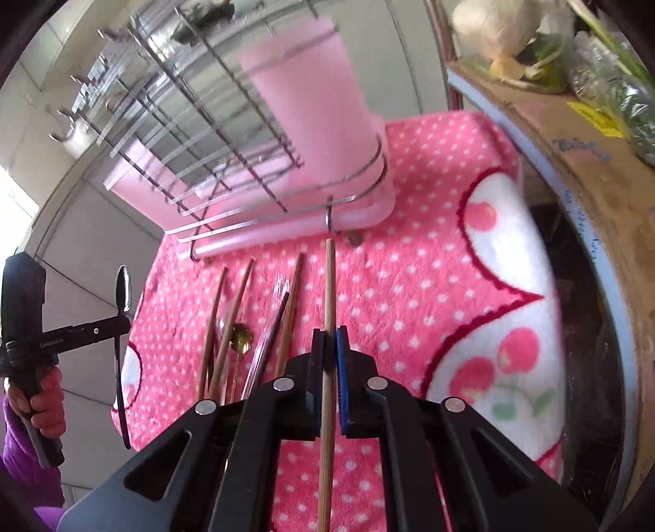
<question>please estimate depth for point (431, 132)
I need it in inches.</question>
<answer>9 in.</answer>
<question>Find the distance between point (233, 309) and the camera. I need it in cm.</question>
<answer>Maybe 23 cm.</answer>
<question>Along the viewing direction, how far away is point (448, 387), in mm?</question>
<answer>Looks like 136 mm.</answer>
